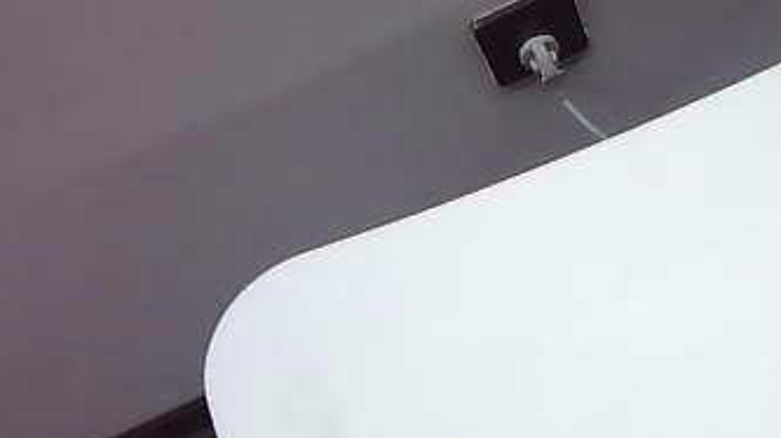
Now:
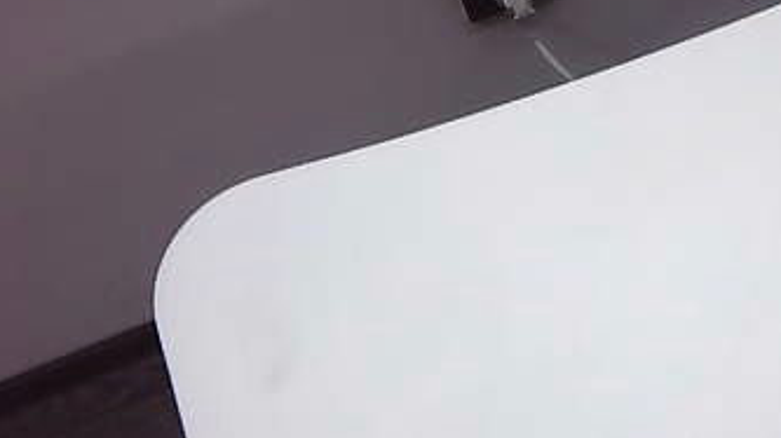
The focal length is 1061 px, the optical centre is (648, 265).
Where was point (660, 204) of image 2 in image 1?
[690, 258]
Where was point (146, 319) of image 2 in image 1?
[199, 394]
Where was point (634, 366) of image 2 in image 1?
[673, 419]
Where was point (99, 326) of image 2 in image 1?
[154, 403]
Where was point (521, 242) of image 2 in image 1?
[557, 302]
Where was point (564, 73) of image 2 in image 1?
[594, 131]
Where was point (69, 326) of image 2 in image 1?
[124, 405]
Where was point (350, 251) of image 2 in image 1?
[392, 321]
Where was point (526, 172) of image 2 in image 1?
[558, 233]
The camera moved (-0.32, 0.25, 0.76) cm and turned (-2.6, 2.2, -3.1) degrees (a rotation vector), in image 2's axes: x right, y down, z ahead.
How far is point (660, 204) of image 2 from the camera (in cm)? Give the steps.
Same point in image 1: (690, 258)
Lens distortion: small
Without the rotation = (690, 258) rotated by (2.6, -2.2, 3.1) degrees = (651, 211)
Shift in x = 651 − 660 = -9 px, too small to triangulate
Depth by eye ≈ 42.1 cm
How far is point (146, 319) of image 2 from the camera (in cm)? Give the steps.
Same point in image 1: (199, 394)
Lens distortion: small
Without the rotation = (199, 394) rotated by (2.6, -2.2, 3.1) degrees = (147, 321)
Shift in y = 321 − 319 = 2 px, too small to triangulate
Depth by eye ≈ 112.3 cm
